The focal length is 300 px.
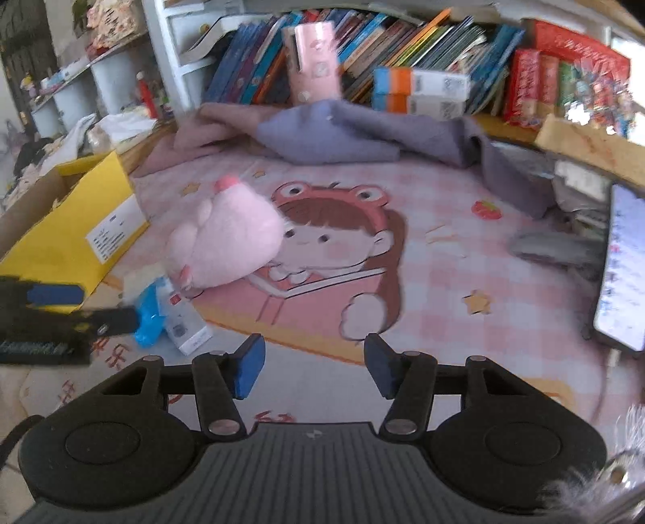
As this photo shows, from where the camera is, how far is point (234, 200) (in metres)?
0.222

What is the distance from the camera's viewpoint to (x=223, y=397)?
0.068m

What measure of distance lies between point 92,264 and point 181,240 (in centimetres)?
15.8

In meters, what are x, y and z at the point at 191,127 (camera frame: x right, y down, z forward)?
(-0.214, -0.249, 0.457)

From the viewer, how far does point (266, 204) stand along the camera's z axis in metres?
0.235

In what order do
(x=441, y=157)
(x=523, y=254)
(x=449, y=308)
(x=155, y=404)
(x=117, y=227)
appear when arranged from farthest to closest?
(x=441, y=157), (x=117, y=227), (x=523, y=254), (x=449, y=308), (x=155, y=404)

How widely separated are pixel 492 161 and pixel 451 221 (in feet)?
0.397

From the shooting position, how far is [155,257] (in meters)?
0.310

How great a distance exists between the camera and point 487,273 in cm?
23.6

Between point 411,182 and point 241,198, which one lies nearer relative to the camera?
point 241,198

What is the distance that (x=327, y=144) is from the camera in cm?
37.9

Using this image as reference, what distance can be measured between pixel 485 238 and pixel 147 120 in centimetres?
57.4

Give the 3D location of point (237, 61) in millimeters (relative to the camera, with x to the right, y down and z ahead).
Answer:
(-155, -425, 496)

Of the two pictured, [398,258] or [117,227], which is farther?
[117,227]

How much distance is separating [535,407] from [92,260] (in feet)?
1.266

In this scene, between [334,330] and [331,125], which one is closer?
[334,330]

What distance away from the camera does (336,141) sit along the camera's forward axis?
14.85 inches

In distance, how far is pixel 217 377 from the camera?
0.077 m

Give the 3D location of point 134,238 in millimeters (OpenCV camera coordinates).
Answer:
(-229, -39, 338)

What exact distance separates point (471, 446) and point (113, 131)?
58.7 centimetres

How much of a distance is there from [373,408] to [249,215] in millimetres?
165

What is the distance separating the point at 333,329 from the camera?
0.729ft

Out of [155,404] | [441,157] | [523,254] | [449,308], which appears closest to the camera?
[155,404]
